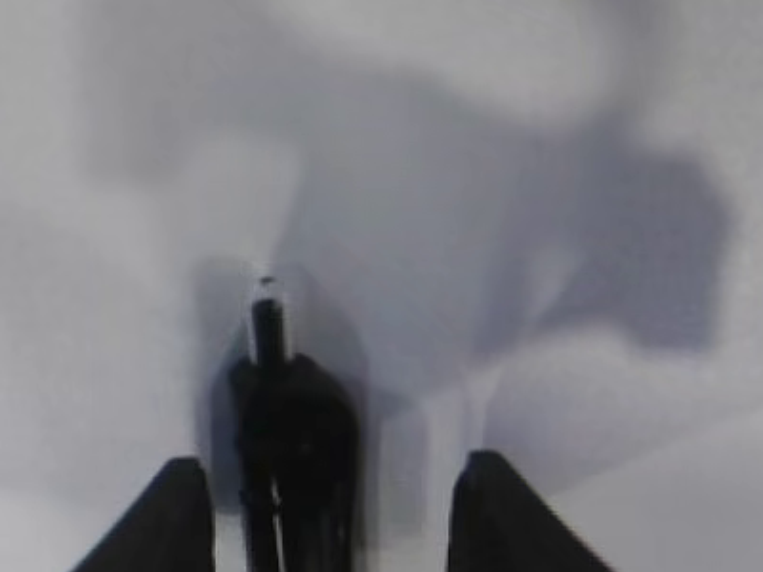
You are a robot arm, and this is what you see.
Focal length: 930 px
depth reading for the black pen at 298,428 (millimetres):
115
end effector line-up move for the black pen at 298,428 (millimetres; positive means right and up):
(-3, 10)
